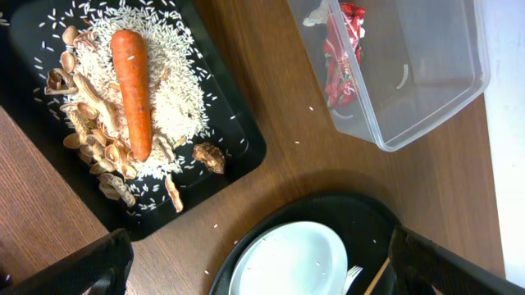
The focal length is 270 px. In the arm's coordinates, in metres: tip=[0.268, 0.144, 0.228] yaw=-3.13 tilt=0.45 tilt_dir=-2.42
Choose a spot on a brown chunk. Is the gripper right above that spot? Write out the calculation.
Brown chunk: at (208, 155)
Where the gripper would land: (193, 145)
Gap right in the image ≈ 0.015 m
Gap up in the image ≈ -0.011 m
Image right, in the arm's axes = (cos(yaw), sin(yaw)) = (cos(-3.13), sin(-3.13)) = (-1.000, -0.012)
Image up, in the arm's axes = (-sin(yaw), cos(yaw)) = (0.012, -1.000)
Move = gap right * image right + gap up * image up = 0.015 * (-1.000, -0.012) + (-0.011) * (0.012, -1.000) = (-0.015, 0.011) m
Goal = tip + move = (0.268, 0.144) + (-0.015, 0.011) = (0.253, 0.155) m
Distance to move = sqrt((-0.015)^2 + 0.011^2) = 0.019 m
Lined up (within 0.02 m)? 0.019 < 0.02, so yes
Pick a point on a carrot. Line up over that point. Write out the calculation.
Carrot: at (128, 43)
Where the gripper would land: (193, 145)
Gap right in the image ≈ -0.060 m
Gap up in the image ≈ 0.104 m
Image right, in the arm's axes = (cos(yaw), sin(yaw)) = (cos(-3.13), sin(-3.13)) = (-1.000, -0.012)
Image up, in the arm's axes = (-sin(yaw), cos(yaw)) = (0.012, -1.000)
Move = gap right * image right + gap up * image up = -0.060 * (-1.000, -0.012) + 0.104 * (0.012, -1.000) = (0.061, -0.103) m
Goal = tip + move = (0.268, 0.144) + (0.061, -0.103) = (0.329, 0.041) m
Distance to move = sqrt(0.061^2 + (-0.103)^2) = 0.120 m
Lined up before the move (within 0.02 m)? 0.120 >= 0.02, so no
